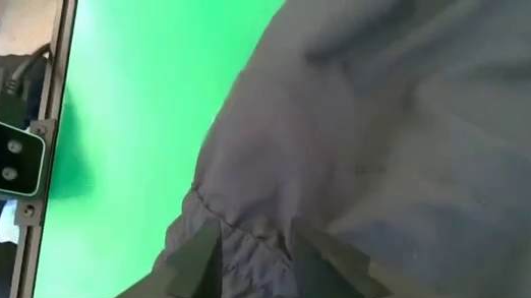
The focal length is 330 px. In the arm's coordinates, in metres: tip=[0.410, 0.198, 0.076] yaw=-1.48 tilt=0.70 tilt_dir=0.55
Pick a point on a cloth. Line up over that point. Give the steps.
Cloth: at (376, 138)
Going straight down, the gripper lands at: (289, 249)
Offset right in the image ≈ 0.048 m
Offset up in the image ≈ 0.058 m
Image right, in the arm's axes = (cos(yaw), sin(yaw)) = (cos(-1.48), sin(-1.48)) = (0.091, -0.996)
Image up, in the arm's axes = (-sin(yaw), cos(yaw)) = (0.996, 0.091)
Move = offset right * image right + offset up * image up = 0.048 * (0.091, -0.996) + 0.058 * (0.996, 0.091) = (0.062, -0.043) m
Target = tip + move = (0.410, 0.198) + (0.062, -0.043) = (0.472, 0.155) m
Distance to move = sqrt(0.062^2 + (-0.043)^2) = 0.075 m
Already lined up (within 0.02 m)? 0.075 >= 0.02, so no
